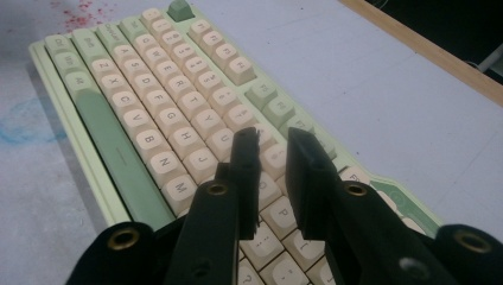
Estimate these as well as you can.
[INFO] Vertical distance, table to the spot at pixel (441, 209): 0 inches
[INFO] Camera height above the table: 6 inches
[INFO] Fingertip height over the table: 3 inches
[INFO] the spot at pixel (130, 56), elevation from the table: 1 inch
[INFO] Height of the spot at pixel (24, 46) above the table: 0 inches
